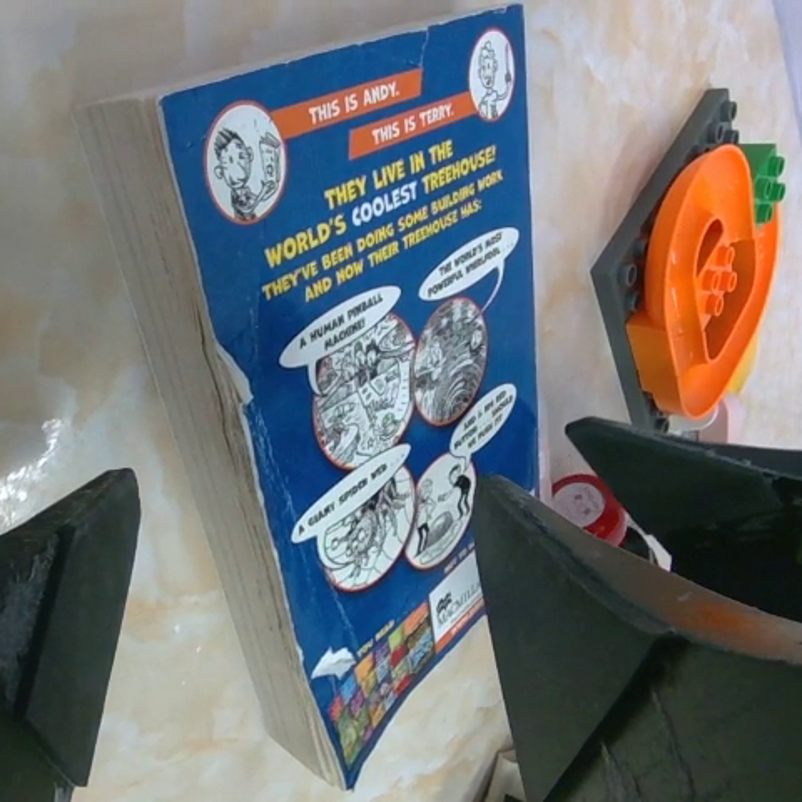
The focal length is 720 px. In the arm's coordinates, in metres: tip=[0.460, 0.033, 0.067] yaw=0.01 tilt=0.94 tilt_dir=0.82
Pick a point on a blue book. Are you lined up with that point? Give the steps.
Blue book: at (316, 176)
Spot straight below the gripper: (231, 467)
Offset right in the image ≈ 0.021 m
Offset up in the image ≈ 0.064 m
Image right, in the arm's axes = (cos(yaw), sin(yaw)) = (cos(0.01), sin(0.01)) = (1.000, 0.010)
Image up, in the arm's axes = (-sin(yaw), cos(yaw)) = (-0.010, 1.000)
Move = offset right · image right + offset up · image up = 0.021 · (1.000, 0.010) + 0.064 · (-0.010, 1.000) = (0.020, 0.064) m
New position = tip + move = (0.460, 0.033) + (0.020, 0.064) = (0.480, 0.097) m
Length of the move = √(0.020² + 0.064²) = 0.067 m
Lined up (within 0.02 m)? 0.067 ≥ 0.02, so no
